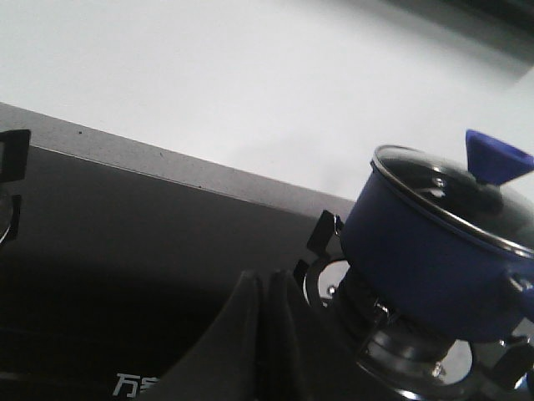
If someone blew on the blue cone knob at (x=496, y=162) from the side facing the middle of the photo, which way would it drift in the image, left or right? Right
Is the pot at (x=438, y=236) most distant from the left or right edge of the photo? Left
Stitching this image onto the right end of a panorama, would the blue cone knob at (x=496, y=162) sit nearer the stitch line than the far edge? No
